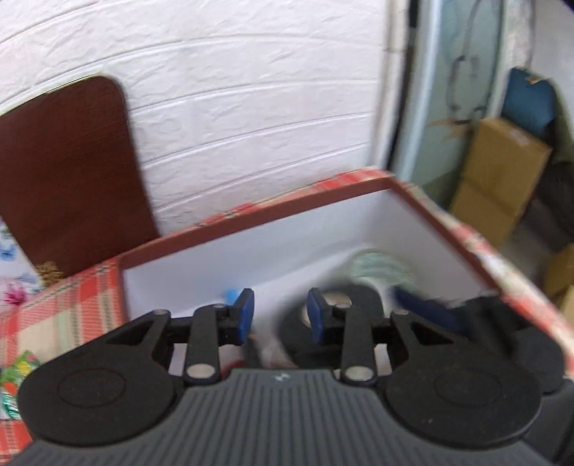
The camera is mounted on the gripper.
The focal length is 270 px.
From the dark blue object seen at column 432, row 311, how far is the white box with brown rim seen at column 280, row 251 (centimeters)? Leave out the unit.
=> 16.5
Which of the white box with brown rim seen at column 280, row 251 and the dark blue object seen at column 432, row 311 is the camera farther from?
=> white box with brown rim
